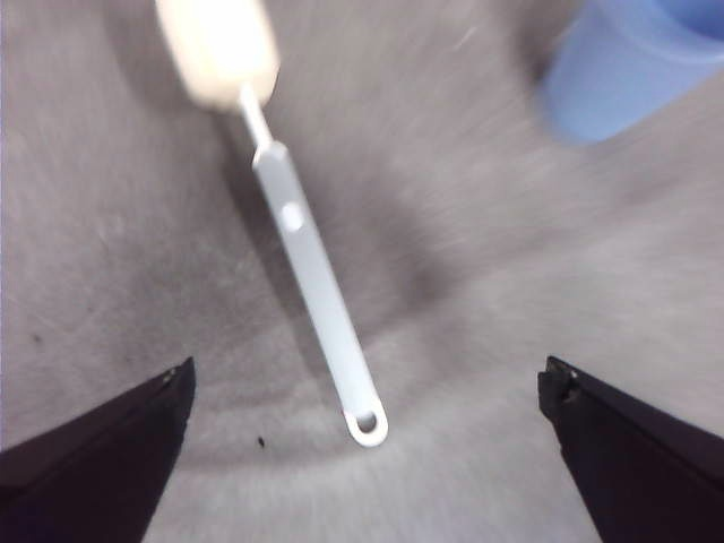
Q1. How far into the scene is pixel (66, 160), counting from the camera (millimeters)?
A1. 292 millimeters

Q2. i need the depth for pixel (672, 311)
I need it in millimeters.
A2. 313 millimeters

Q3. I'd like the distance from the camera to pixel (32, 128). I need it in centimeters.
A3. 29.5 centimeters

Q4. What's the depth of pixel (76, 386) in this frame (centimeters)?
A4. 26.0 centimeters

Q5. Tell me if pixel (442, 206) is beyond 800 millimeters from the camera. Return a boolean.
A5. false

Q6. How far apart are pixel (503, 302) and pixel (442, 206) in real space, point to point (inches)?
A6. 2.7 inches

